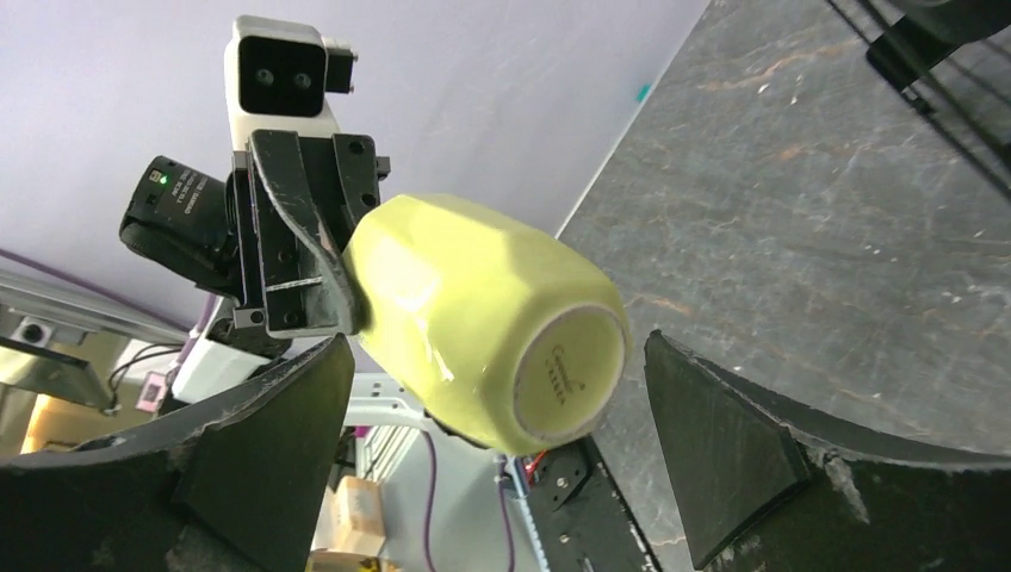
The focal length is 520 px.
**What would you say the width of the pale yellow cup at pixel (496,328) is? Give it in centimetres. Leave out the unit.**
7.0

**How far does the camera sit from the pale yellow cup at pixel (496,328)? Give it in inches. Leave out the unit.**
5.8

